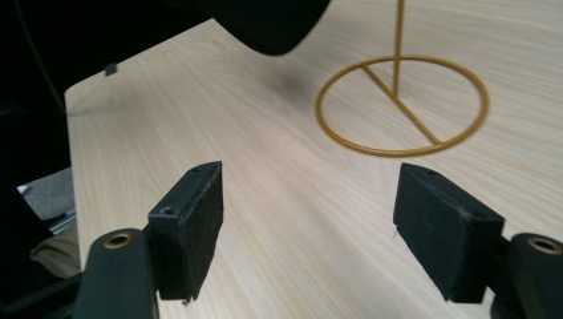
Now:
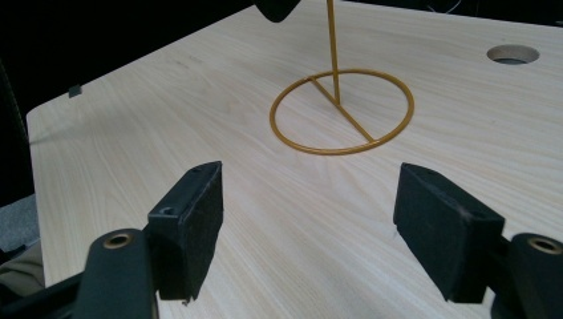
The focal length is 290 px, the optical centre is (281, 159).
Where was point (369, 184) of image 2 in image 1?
hidden
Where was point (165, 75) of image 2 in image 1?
[201, 55]
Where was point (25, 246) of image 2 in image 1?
[65, 214]
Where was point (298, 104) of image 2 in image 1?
[347, 94]
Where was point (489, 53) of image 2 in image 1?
out of view
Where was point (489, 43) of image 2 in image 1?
out of view
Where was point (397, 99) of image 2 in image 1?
[467, 93]
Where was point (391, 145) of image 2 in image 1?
[461, 150]
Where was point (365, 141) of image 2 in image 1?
[430, 143]
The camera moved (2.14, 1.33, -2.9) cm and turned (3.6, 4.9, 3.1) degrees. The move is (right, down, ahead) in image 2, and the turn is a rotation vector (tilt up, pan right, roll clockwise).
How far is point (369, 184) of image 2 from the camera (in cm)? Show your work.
Same point in image 1: hidden, so can't triangulate
Depth ≈ 24.8 cm
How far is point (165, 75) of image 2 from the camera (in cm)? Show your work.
Same point in image 1: (201, 55)
Lens distortion: small
Corrected for the turn = (201, 55) rotated by (-3.6, -4.9, -3.1) degrees = (170, 78)
Parallax in x = 170 - 165 = 5 px, too small to triangulate
Depth ≈ 50.1 cm
